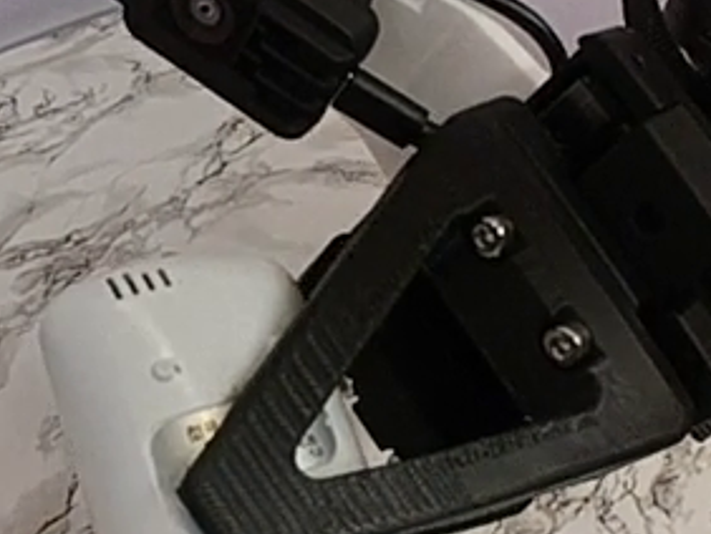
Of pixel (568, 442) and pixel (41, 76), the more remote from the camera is pixel (41, 76).
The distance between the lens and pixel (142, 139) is 53.4 centimeters.
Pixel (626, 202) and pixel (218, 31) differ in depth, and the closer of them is pixel (626, 202).
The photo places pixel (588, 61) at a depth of 14.6 centimeters.
